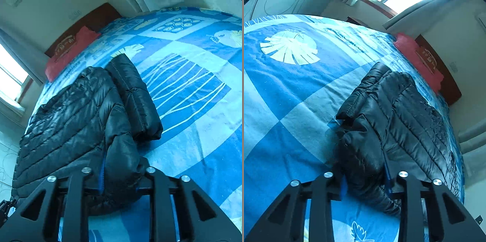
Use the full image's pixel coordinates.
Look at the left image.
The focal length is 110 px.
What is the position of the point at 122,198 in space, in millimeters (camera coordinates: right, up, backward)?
(2, -66, -82)

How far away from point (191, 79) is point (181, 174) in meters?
0.127

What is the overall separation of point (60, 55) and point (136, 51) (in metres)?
1.179

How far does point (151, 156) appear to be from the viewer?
0.124 m

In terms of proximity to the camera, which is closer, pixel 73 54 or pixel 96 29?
pixel 73 54

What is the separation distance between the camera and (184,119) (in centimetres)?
12.0

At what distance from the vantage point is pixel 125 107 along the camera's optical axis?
0.444 ft

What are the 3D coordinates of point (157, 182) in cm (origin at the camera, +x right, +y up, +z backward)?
(2.4, -4.0, -6.4)

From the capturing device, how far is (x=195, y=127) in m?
0.107

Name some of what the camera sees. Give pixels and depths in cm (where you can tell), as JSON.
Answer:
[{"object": "sheet", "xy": [202, 103], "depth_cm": 11.1}, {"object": "bright window", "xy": [1, 65]}]

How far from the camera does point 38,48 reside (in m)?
1.095

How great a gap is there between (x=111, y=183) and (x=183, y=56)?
0.224 metres

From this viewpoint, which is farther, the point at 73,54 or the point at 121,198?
the point at 73,54

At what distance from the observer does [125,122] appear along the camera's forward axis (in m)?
0.113

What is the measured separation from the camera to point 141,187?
6.6 centimetres

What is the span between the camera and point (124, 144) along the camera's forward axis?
0.095 m

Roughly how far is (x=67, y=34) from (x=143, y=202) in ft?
5.823

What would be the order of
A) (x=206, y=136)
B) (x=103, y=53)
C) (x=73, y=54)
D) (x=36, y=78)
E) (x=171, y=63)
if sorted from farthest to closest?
(x=36, y=78) > (x=73, y=54) > (x=103, y=53) > (x=171, y=63) > (x=206, y=136)
